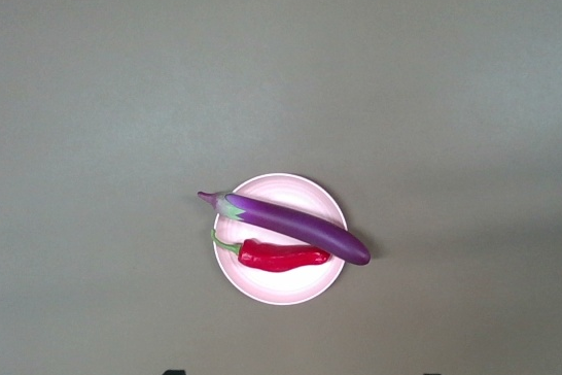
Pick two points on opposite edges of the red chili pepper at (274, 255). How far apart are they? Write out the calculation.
Actual size ≈ 14.8 cm
Edge pixels: (221, 247), (321, 263)
Size in the image = √((321 − 221)² + (263 − 247)²) = 101 px
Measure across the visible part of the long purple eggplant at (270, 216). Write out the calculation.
Actual size ≈ 24.6 cm
Edge pixels: (201, 191), (369, 252)
Size in the image = √((369 − 201)² + (252 − 191)²) = 179 px
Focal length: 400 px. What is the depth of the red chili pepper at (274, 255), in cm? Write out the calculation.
Distance from the camera = focal length × actual size / size in the image = 400 × 14.8 / 101 = 58.6 cm
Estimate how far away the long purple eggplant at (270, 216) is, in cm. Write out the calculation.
Distance from the camera = focal length × actual size / size in the image = 400 × 24.6 / 179 = 55.0 cm
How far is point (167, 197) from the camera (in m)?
0.596
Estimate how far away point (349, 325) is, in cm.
64.4
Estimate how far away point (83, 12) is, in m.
0.536
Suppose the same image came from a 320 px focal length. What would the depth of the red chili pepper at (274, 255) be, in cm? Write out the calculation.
Distance from the camera = focal length × actual size / size in the image = 320 × 14.8 / 101 = 46.9 cm
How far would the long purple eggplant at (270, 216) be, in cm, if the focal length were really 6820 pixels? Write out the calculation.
Distance from the camera = focal length × actual size / size in the image = 6820 × 24.6 / 179 = 937.3 cm
